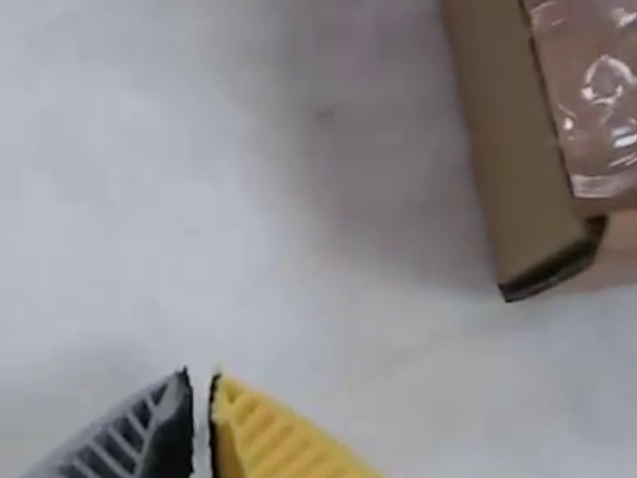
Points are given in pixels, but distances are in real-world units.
The distance separating point [315, 263] and point [60, 380] is roughly 2 inches.
Of point [368, 329] and point [246, 412], the one in front from the camera's view is point [246, 412].
From point [246, 412] to point [122, 100] it is 3 inches.
The scene depth at point [149, 17] is 7 inches.
The distance between the lens and point [170, 353] is 6 inches.
Point [60, 380] has a depth from the camera of 6 inches.
Measured in 3D, the distance from point [170, 353] to point [149, 17] is 3 inches.
